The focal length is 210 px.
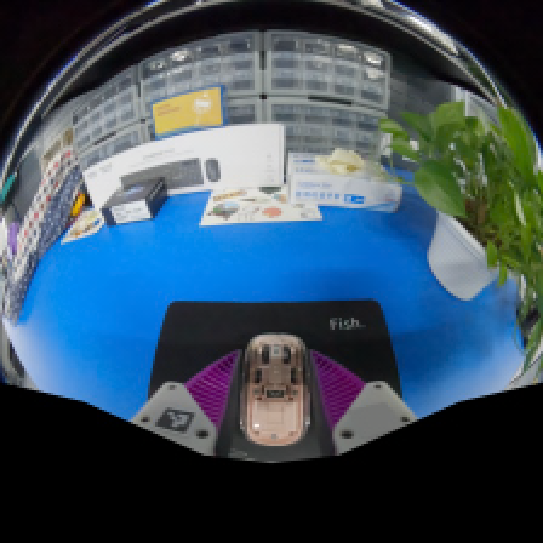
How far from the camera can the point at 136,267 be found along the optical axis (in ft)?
0.938

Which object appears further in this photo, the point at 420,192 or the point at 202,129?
the point at 202,129

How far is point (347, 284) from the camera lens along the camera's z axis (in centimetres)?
26.0

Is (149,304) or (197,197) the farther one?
(197,197)

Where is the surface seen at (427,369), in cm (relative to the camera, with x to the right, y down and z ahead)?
(18.2, 11.6, 17.4)

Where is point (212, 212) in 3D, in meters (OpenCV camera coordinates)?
(-0.112, -0.109, 0.374)

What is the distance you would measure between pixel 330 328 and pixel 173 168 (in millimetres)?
429

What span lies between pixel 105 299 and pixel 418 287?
465 mm

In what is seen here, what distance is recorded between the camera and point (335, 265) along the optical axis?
283mm

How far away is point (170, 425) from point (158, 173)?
479 mm

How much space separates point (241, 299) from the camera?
248 millimetres

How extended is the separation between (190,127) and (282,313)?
0.379 m

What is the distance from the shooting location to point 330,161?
0.332 meters

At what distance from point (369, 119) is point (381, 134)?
1.97 inches

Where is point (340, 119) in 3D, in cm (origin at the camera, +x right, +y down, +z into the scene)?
(15.3, -33.6, 36.5)

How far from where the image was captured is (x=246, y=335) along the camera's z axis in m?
0.214

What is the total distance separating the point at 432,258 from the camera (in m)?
0.265

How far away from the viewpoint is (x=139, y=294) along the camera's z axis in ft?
0.830

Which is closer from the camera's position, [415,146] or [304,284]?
[304,284]

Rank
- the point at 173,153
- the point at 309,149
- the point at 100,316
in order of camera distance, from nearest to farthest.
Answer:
the point at 100,316 → the point at 173,153 → the point at 309,149

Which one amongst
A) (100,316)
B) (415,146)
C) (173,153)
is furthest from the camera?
(415,146)

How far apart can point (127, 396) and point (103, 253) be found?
29.0 centimetres

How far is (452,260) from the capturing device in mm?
214
